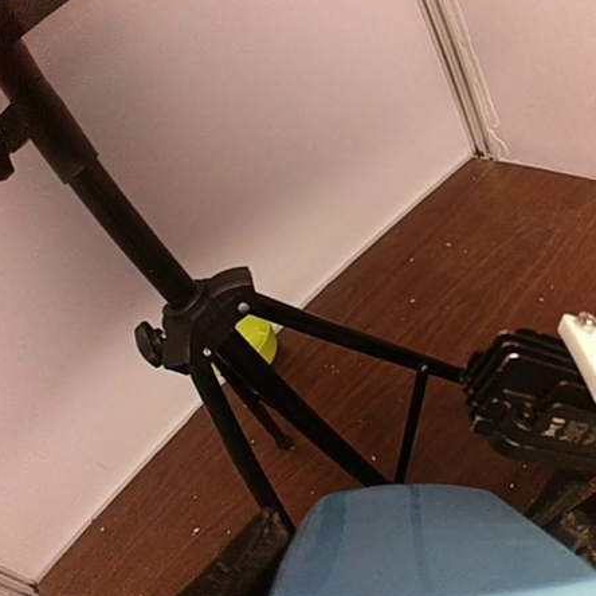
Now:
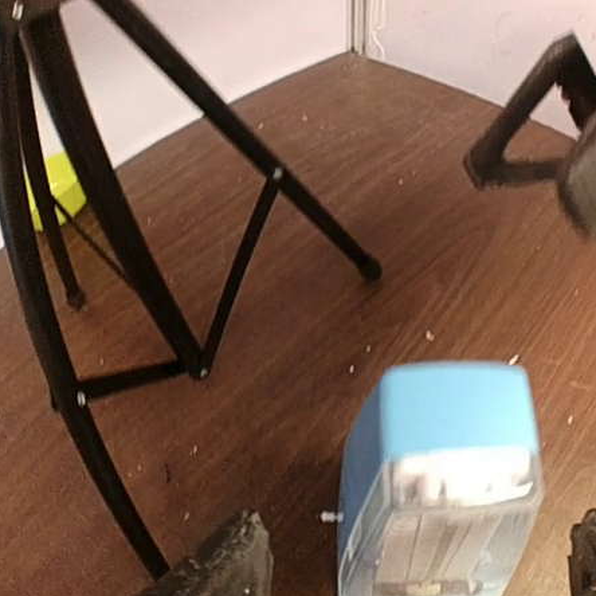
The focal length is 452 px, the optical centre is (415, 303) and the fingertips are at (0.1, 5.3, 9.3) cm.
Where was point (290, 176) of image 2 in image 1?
[435, 362]
